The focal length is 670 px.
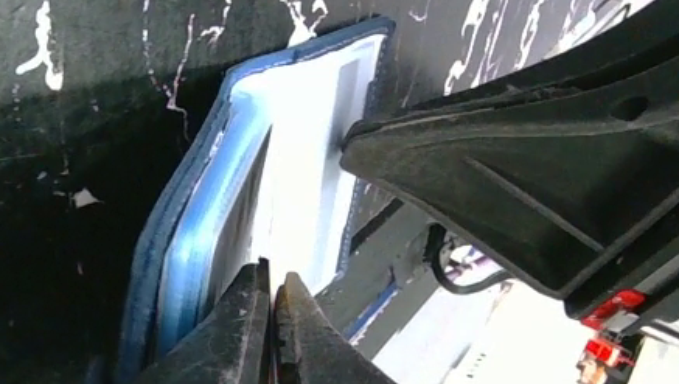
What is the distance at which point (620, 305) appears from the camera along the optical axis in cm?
20.4

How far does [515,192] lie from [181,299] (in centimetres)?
11.8

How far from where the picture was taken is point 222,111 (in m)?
0.15

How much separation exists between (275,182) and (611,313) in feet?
0.35

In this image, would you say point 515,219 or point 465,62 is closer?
point 515,219

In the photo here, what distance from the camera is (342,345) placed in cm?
9.8

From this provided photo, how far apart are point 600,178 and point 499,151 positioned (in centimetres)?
2.9

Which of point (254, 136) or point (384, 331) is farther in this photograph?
point (384, 331)

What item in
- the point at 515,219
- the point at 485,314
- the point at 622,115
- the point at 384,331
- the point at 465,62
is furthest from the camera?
the point at 485,314

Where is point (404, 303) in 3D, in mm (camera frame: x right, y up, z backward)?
(39, -69, -422)

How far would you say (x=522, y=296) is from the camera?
861mm

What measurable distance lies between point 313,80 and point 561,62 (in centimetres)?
7.2

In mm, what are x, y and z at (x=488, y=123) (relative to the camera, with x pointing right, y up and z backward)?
(41, 19, -193)

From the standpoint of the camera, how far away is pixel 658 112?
172mm

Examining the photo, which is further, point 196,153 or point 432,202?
point 432,202

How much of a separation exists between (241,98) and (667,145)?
11.2cm

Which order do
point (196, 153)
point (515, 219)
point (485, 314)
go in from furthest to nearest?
point (485, 314) > point (515, 219) > point (196, 153)

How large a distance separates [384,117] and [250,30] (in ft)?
0.20

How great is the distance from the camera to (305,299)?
12.3cm

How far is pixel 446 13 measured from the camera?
26.9cm

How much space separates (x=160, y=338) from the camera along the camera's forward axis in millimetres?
118

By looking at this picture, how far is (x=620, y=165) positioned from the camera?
7.63 inches

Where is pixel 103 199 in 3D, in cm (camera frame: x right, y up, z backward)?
(-5.1, -0.2, -14.0)
